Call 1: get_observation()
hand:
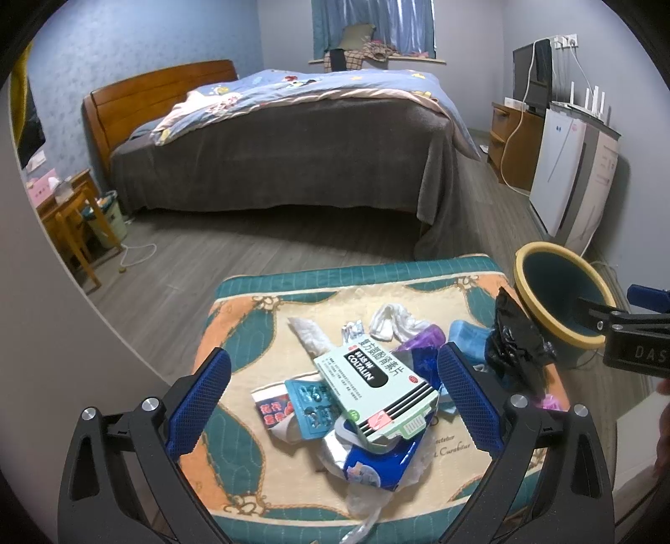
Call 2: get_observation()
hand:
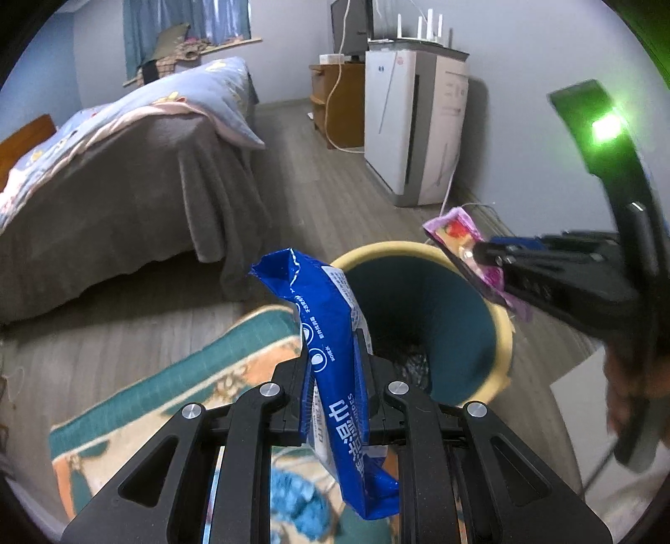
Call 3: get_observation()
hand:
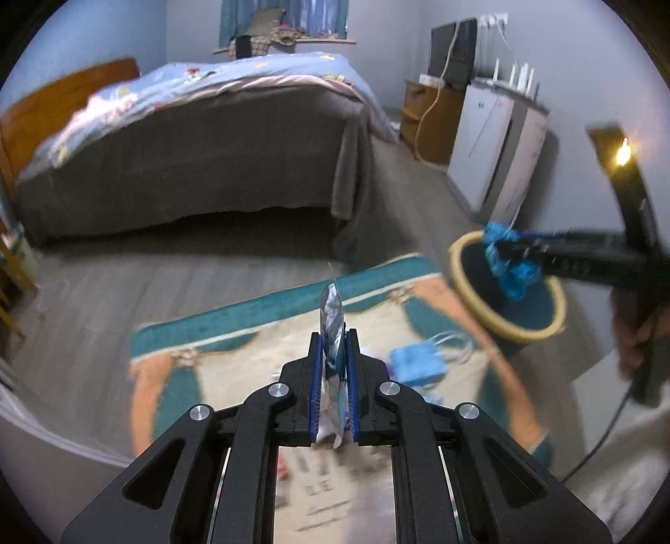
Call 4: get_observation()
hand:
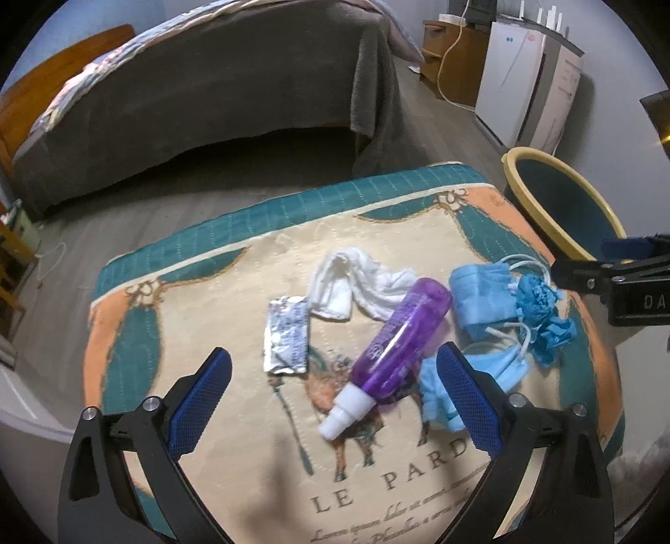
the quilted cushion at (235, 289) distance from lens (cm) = 20.4
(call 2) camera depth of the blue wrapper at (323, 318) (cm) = 10.5
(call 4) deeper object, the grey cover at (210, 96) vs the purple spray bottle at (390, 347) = grey cover
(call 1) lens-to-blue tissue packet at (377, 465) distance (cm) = 16.5
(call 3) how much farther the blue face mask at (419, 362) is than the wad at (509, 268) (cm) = 9.2
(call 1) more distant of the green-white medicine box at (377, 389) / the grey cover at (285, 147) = grey cover
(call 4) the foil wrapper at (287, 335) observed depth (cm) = 17.6
